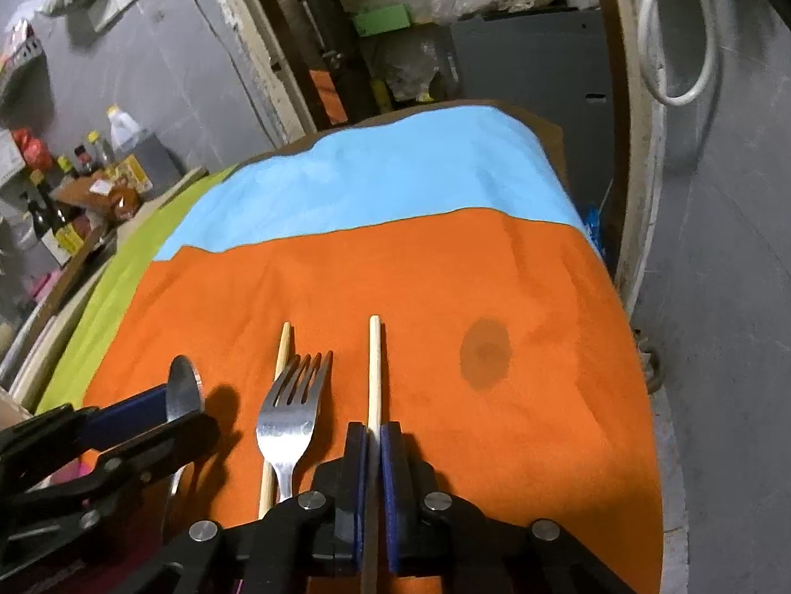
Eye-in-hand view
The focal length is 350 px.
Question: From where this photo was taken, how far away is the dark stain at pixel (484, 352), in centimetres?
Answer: 13.2 centimetres

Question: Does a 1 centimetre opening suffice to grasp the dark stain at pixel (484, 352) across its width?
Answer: no

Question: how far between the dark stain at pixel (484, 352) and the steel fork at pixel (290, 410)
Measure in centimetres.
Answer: 7.9 centimetres

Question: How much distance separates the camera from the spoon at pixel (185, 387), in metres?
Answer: 0.142 metres

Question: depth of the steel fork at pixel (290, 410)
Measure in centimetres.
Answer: 13.3 centimetres

